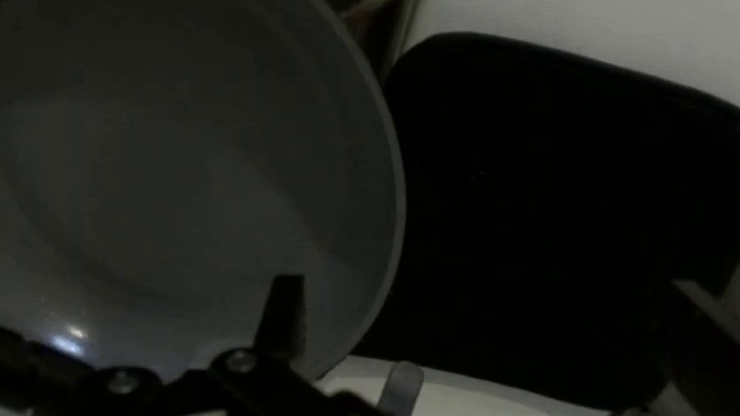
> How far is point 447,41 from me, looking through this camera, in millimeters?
268 mm
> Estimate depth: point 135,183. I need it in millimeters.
287 mm
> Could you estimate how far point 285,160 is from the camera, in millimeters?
272 mm
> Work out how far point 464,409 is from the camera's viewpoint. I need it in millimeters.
356 mm
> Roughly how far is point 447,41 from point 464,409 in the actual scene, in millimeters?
200 mm
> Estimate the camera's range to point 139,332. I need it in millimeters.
304 mm
